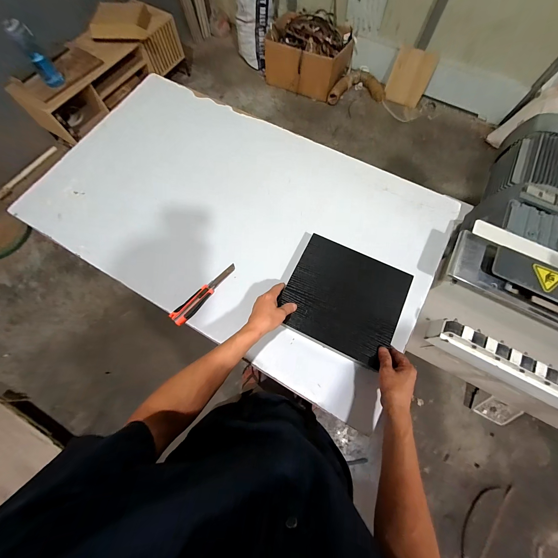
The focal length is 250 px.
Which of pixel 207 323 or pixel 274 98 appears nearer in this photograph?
pixel 207 323

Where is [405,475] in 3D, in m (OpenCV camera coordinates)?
(0.207, 0.323, 0.403)

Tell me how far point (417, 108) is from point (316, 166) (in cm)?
219.2

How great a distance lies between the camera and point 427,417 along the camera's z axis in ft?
4.540

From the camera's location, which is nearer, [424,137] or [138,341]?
[138,341]

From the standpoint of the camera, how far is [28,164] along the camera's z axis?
1845mm

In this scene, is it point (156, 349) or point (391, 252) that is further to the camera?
point (156, 349)

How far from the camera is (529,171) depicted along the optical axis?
747mm

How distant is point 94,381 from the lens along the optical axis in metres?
1.471

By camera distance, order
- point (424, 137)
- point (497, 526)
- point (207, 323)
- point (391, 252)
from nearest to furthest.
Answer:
point (207, 323), point (391, 252), point (497, 526), point (424, 137)

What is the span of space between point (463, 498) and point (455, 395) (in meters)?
0.515

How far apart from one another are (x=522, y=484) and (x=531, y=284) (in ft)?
5.161

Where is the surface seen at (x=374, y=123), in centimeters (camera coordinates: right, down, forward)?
(86.5, -140.6, 222.2)

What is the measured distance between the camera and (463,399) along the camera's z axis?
140.9 cm

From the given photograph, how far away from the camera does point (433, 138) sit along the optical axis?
210.4 cm

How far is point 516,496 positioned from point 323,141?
261.9 centimetres

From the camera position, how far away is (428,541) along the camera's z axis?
1.171 ft

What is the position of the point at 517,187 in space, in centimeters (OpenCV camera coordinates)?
(67.7, -25.8, 69.6)

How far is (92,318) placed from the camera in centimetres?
161.7

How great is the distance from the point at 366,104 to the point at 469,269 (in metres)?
2.264

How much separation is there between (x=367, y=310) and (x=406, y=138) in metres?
2.159

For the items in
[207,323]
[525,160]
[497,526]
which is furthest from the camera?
[497,526]

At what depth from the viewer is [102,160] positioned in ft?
2.601
